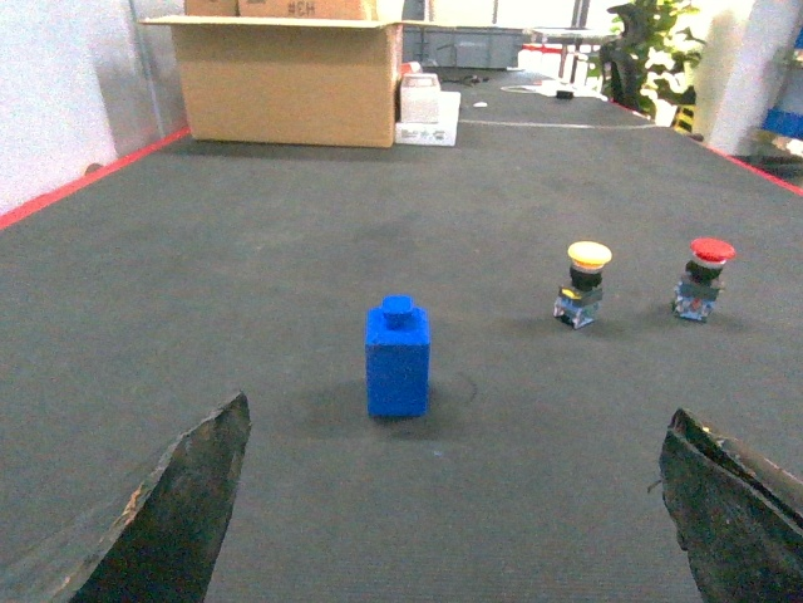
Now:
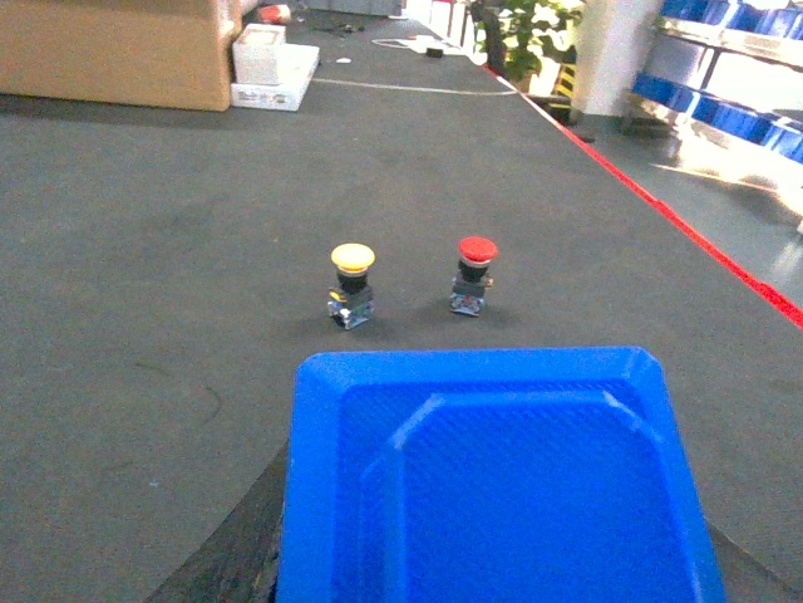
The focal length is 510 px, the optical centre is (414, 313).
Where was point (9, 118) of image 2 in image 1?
[219, 158]
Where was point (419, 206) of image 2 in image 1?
[602, 224]
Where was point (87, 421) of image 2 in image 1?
[359, 395]
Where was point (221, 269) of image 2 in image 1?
[434, 274]
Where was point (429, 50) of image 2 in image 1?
[560, 93]
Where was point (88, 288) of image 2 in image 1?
[322, 286]
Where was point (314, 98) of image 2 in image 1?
[465, 135]
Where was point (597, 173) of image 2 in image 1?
[780, 194]
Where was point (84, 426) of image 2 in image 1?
[358, 399]
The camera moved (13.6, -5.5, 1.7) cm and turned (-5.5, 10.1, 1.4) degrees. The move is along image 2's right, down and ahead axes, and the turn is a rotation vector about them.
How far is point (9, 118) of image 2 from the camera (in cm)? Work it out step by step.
Same point in image 1: (219, 158)
Lens distortion: small
Corrected for the turn = (219, 158) rotated by (5.5, -10.1, -1.4) degrees = (92, 92)
Parallax in x = 92 − 9 = 83 px
Pixels from centre = 92 − 414 = -322 px
Depth = (focal length × move right − pixels from centre × move ahead) / parallax = (510 × 13.6 − (-322) × 1.7) / 83 = (6936 − (-547.4)) / 83 = 7483.4 / 83 = 90.2 cm
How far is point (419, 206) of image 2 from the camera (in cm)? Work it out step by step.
Same point in image 1: (602, 224)
Lens distortion: small
Corrected for the turn = (602, 224) rotated by (5.5, -10.1, -1.4) degrees = (505, 175)
Parallax in x = 505 − 419 = 86 px
Pixels from centre = 505 − 414 = 91 px
Depth = (focal length × move right − pixels from centre × move ahead) / parallax = (510 × 13.6 − 91 × 1.7) / 86 = (6936 − 154.7) / 86 = 6781.3 / 86 = 78.9 cm
